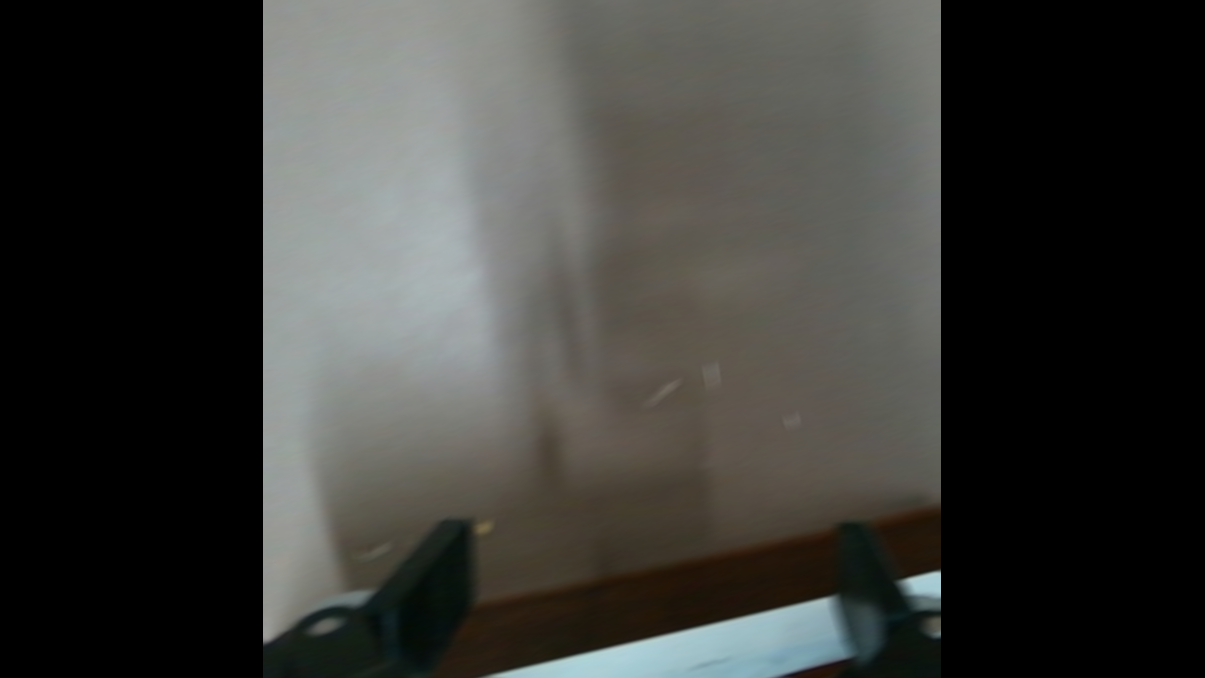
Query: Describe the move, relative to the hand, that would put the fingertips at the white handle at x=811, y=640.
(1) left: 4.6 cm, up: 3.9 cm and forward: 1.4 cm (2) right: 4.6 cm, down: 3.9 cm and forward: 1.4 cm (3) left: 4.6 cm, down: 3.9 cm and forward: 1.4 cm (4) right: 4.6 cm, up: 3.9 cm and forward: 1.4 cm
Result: 2
